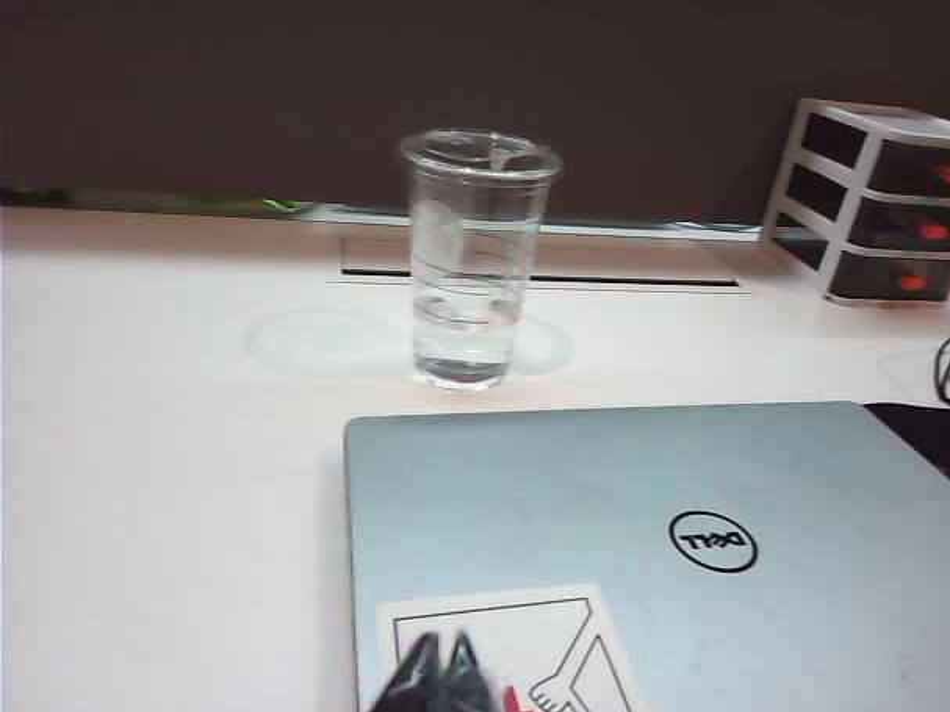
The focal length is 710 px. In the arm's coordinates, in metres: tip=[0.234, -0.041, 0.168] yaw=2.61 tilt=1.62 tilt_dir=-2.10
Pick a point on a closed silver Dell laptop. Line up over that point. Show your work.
Closed silver Dell laptop: pixel (689, 548)
Where the gripper would land: below the image
Offset right in the image: about 0.098 m
Offset up in the image: about 0.184 m
Image right, in the arm's axes = (cos(yaw), sin(yaw)) = (cos(2.61), sin(2.61)) = (-0.862, 0.507)
Image up, in the arm's axes = (-sin(yaw), cos(yaw)) = (-0.507, -0.862)
Move = offset right * image right + offset up * image up = 0.098 * (-0.862, 0.507) + 0.184 * (-0.507, -0.862) = (-0.178, -0.109) m
Goal = tip + move = (0.234, -0.041) + (-0.178, -0.109) = (0.056, -0.150) m
Length of the move = sqrt((-0.178)^2 + (-0.109)^2) = 0.209 m
Lined up already (within 0.02 m)? 0.209 >= 0.02, so no
